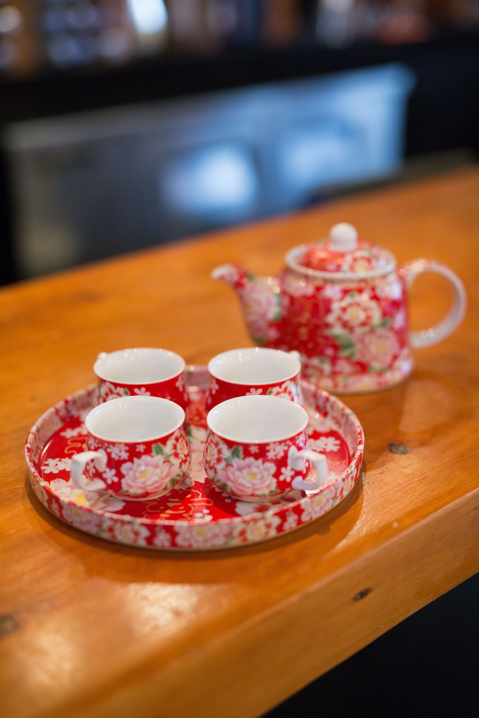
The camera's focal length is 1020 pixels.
what length is the round serving tray
(Unit: centimetres) Just the number.
23.0
how long the teapot lid is? (Unit: centimetres) Just the number.
9.5
Set the gripper width for the red floral teacup at x=261, y=449: how wide is it? (Unit: centimetres) Just the number.
7.4
The red floral teapot: how long? (Unit: centimetres) Just the number.
21.5
What depth does the camera see the red floral teapot at? (Unit: centimetres) Just the number.
86.6
